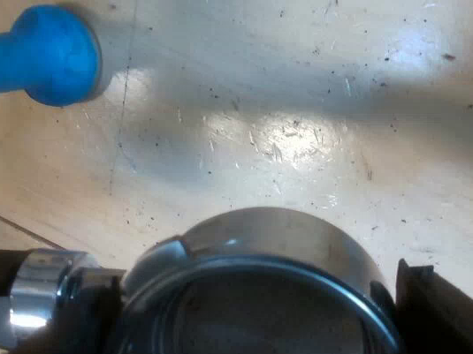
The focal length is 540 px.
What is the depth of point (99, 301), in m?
0.103
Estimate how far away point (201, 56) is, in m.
0.259
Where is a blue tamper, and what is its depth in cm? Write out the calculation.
Location: (44, 52)
Endpoints: (34, 6), (34, 100)
Apparent span = 100 − 6 = 94 px
Physical span ≈ 4.5 cm
Depth = focal length × physical span ÷ apparent span = 540 × 4.5 ÷ 94 = 25.9 cm
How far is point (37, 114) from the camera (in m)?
0.306
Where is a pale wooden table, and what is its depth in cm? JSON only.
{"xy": [314, 118], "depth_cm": 24.8}
